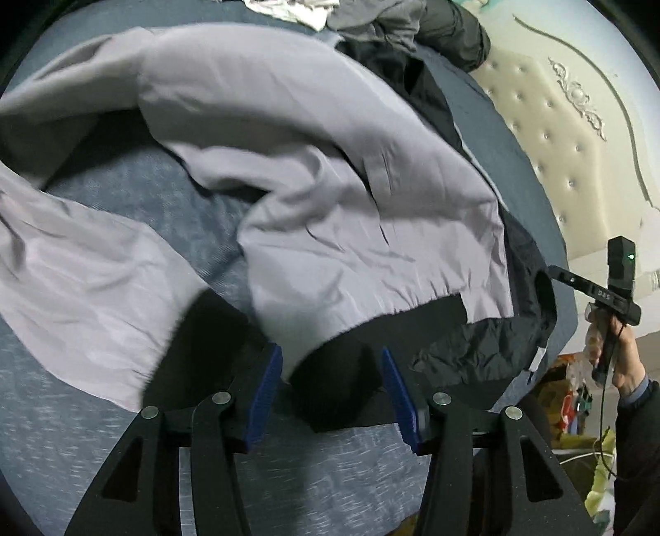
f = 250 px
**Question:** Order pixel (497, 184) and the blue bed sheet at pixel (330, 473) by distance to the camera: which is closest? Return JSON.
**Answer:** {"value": "blue bed sheet at pixel (330, 473)"}

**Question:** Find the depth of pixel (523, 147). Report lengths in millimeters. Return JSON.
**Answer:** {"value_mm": 665}

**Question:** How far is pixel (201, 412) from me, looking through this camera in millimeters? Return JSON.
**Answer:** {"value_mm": 63}

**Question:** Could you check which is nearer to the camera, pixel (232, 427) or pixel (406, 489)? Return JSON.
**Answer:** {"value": "pixel (232, 427)"}

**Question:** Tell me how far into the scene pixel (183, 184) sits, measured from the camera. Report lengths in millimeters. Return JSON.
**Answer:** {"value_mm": 174}

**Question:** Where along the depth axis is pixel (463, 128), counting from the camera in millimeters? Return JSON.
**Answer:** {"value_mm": 491}

